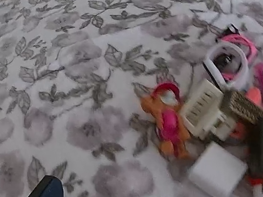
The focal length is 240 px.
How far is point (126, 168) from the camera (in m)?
0.241
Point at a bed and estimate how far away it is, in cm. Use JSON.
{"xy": [46, 95], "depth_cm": 30.7}
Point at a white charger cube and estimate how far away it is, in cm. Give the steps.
Position in the image: (217, 175)
Edge pixels: (203, 191), (230, 153)
Span in the image = sqrt((230 - 203)^2 + (191 - 153)^2) = 47 px
Real span: about 4.4 cm
Depth = focal length * real span / span in the image = 240 * 4.4 / 47 = 22.5 cm
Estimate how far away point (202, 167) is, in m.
0.210
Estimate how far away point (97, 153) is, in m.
0.253
